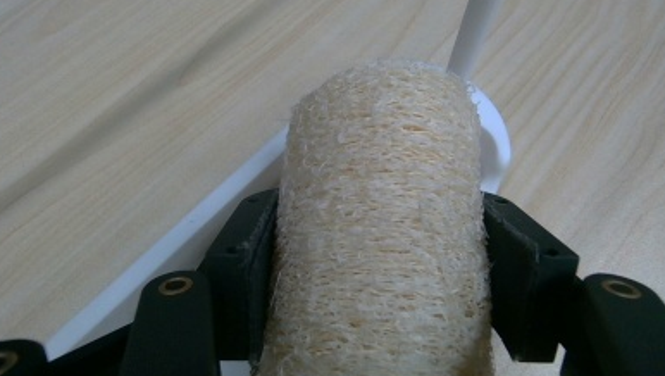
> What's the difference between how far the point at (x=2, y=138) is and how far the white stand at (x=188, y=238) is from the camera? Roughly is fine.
35 mm.
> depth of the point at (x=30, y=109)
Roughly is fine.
148 mm.
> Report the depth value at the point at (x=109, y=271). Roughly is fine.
120 mm.
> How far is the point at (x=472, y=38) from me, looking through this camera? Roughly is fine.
102 mm.
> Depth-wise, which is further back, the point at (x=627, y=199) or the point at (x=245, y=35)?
The point at (x=245, y=35).
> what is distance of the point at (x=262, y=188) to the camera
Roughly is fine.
117 mm.
